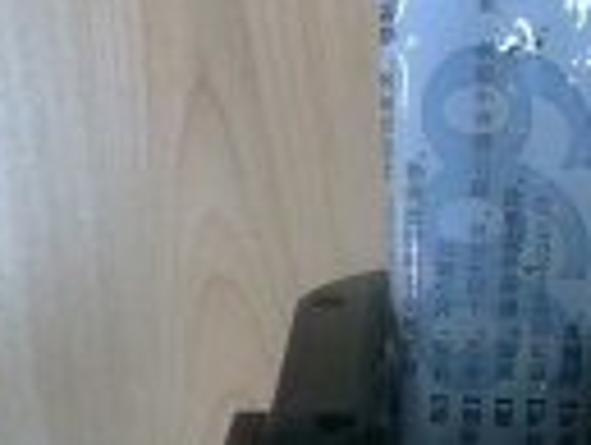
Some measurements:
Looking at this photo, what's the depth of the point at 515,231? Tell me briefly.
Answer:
The point at 515,231 is at a depth of 3.3 inches.
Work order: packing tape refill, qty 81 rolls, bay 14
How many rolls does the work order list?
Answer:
It lists 81 rolls.
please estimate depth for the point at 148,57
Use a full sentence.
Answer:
The distance from the camera to the point at 148,57 comes out to 9.2 inches.
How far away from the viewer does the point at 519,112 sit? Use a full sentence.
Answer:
The z-distance from the camera to the point at 519,112 is 3.2 inches.
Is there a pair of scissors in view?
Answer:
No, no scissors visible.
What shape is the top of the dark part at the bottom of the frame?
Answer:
It's a blocky wedge with a sloped left side.
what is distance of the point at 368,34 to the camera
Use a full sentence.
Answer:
The point at 368,34 lies at roughly 9.2 inches from the camera.
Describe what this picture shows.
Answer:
A shiny blue package with dark printed text lies on a light wood-grain surface, with a dark gripper part at the bottom edge.
